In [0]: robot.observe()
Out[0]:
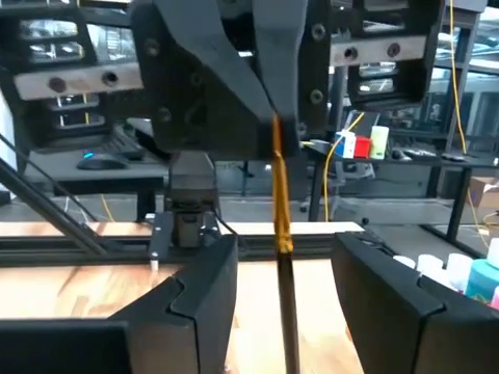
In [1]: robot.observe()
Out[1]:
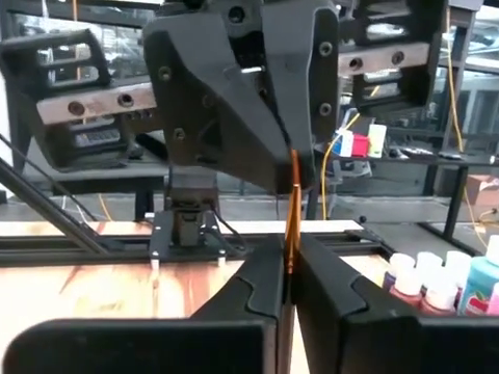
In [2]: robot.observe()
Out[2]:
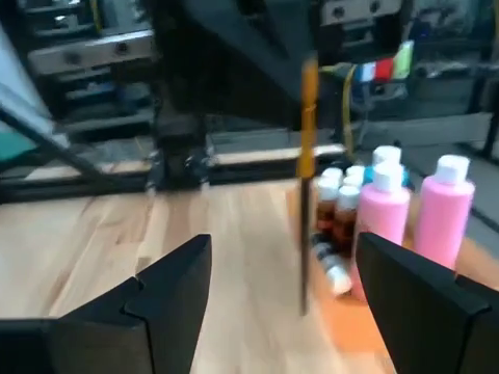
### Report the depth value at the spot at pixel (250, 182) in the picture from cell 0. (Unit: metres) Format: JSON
{"result_m": 3.81}

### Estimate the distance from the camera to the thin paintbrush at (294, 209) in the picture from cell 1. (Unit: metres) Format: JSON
{"result_m": 0.09}

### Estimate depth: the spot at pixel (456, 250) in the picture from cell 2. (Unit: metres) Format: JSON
{"result_m": 0.37}

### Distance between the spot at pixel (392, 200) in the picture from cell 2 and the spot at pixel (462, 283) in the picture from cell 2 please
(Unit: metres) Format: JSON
{"result_m": 0.28}

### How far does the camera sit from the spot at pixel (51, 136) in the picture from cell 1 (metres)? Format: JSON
{"result_m": 0.15}

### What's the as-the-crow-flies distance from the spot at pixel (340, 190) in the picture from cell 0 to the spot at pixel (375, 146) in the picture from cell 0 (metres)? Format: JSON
{"result_m": 1.67}

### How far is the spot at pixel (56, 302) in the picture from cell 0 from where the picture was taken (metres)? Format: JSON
{"result_m": 0.44}

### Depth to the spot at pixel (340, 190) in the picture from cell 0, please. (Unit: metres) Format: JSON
{"result_m": 3.89}

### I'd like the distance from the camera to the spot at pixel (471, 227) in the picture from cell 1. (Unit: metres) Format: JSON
{"result_m": 3.27}

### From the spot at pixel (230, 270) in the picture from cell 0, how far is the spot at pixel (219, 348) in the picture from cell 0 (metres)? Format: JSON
{"result_m": 0.02}

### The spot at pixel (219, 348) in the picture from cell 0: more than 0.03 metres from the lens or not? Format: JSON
{"result": true}

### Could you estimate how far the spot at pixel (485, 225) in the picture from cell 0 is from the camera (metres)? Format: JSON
{"result_m": 3.38}

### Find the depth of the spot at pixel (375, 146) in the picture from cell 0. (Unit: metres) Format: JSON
{"result_m": 2.26}

